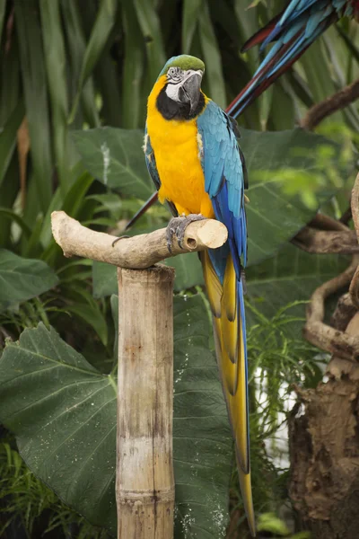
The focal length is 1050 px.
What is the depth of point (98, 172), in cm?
242.1
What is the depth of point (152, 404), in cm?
178.5
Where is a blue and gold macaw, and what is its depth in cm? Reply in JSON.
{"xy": [219, 195], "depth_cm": 182.4}
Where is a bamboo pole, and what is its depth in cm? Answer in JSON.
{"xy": [145, 403], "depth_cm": 178.4}
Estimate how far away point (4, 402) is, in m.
1.99
